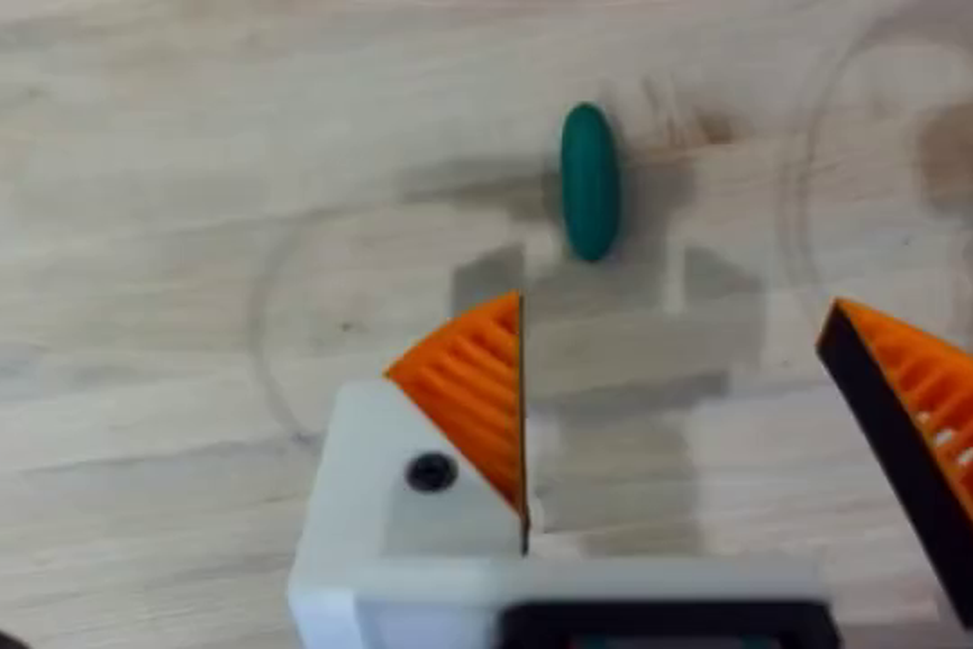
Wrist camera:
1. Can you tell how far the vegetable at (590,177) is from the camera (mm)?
That's 376 mm.
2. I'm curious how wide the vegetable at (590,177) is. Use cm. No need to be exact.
Close to 4 cm.
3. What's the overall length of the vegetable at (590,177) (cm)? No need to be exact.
Probably 9 cm.
